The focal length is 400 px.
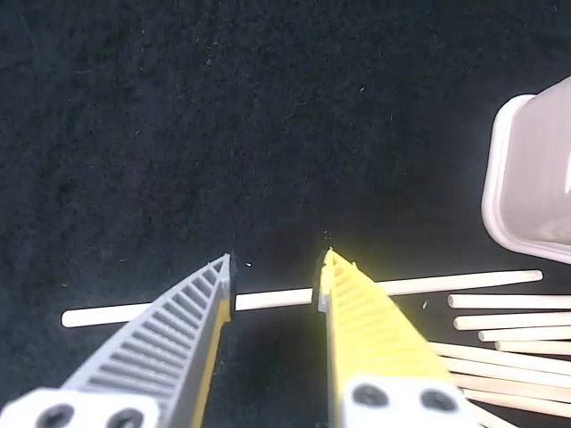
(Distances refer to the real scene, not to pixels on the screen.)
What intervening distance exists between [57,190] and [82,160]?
0.050ft

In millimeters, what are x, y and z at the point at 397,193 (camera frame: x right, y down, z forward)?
(53, -6, 178)

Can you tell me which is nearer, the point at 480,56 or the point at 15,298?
the point at 15,298

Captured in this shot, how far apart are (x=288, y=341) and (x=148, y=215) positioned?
3.02 inches

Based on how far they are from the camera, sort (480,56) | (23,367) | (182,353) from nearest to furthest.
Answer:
(182,353)
(23,367)
(480,56)

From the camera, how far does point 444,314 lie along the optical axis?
0.172 metres

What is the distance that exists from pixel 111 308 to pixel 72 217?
0.130 feet

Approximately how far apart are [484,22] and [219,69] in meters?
0.129

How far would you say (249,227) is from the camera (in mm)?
170

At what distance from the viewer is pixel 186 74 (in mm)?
177

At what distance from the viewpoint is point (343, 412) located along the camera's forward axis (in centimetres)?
7.4

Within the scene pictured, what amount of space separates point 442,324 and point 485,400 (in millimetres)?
35

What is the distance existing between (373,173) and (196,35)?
0.325 ft

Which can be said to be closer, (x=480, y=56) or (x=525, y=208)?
(x=525, y=208)

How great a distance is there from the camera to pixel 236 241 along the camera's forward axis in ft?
0.552

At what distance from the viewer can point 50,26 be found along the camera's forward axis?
0.174m

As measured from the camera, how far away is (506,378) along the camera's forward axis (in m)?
0.170

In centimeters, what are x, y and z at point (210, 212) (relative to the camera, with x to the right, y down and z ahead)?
(-2.7, 0.2, 16.9)

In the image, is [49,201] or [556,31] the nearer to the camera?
[49,201]

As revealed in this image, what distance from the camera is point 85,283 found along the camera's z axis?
0.526 ft

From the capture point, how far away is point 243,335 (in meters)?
0.163

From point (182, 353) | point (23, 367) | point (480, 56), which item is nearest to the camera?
point (182, 353)

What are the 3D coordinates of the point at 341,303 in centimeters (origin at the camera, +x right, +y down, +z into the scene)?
(1.8, 2.6, 11.0)
